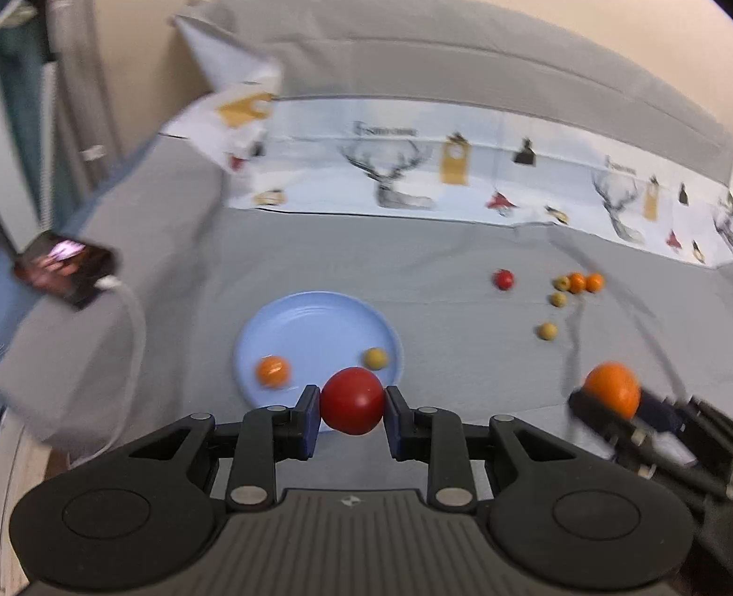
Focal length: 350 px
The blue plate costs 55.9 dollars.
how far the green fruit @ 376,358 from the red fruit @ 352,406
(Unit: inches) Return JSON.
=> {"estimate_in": 10.8}
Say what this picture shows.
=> A black gripper holds a round red object over a grey cloth-covered surface with a blue plate and several small fruit-like objects.
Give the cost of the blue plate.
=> 55.9 dollars
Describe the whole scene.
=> A grey cloth covers the surface and rises at the back, where a white strip printed with deer and lanterns runs across it. A blue plate holds an orange round object and a yellowish one, and more small red, orange and yellowish ones lie to the right. A black gripper in front holds a red round object, with another black device and an orange round object at the right edge.
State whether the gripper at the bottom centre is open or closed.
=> It is closed around a round red object.
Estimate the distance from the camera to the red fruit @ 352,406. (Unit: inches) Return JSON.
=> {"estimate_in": 5.3}
